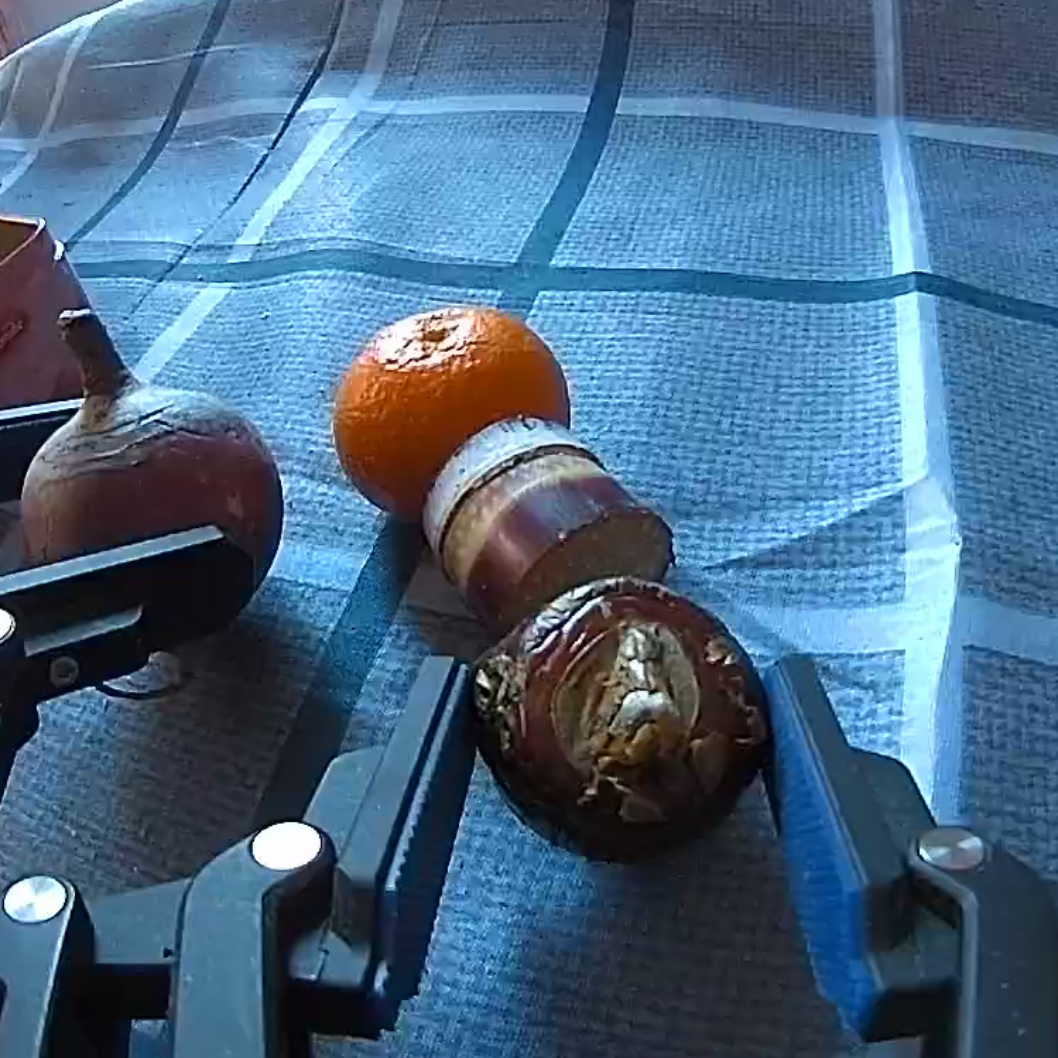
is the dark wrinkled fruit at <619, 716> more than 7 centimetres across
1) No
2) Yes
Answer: 1
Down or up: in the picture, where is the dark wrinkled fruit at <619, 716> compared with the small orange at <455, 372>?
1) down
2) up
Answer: 1
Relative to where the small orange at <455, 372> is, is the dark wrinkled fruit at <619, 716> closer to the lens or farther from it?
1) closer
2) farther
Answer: 1
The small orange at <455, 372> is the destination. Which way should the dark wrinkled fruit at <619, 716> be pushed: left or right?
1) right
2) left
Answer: 2
